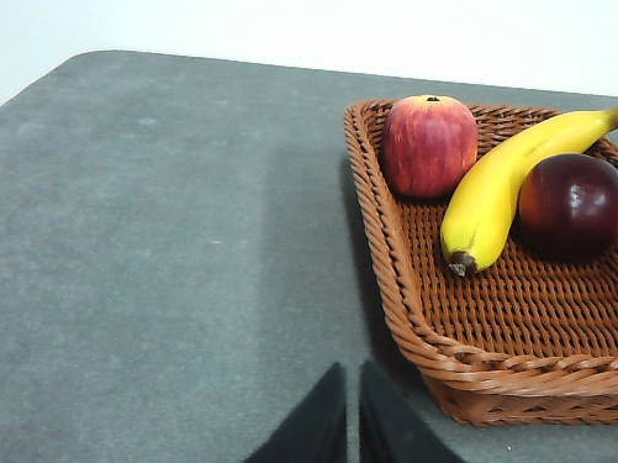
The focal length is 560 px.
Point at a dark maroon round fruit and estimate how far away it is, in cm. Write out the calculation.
Position in the image: (572, 205)
Edge pixels: (572, 153), (572, 259)
Span in the image = 259 - 153 = 106 px
Real span ≈ 6.6 cm
Depth = focal length × real span / span in the image = 560 × 6.6 / 106 = 34.9 cm
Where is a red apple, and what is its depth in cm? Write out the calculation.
Position in the image: (431, 137)
Edge pixels: (426, 198), (432, 96)
Span in the image = √((432 - 426)² + (198 - 96)²) = 102 px
Real span ≈ 7.2 cm
Depth = focal length × real span / span in the image = 560 × 7.2 / 102 = 39.5 cm
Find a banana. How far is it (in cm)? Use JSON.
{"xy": [482, 205], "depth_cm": 33.9}
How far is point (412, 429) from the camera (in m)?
0.091
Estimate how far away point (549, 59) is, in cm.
70.6
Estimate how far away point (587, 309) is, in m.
0.328
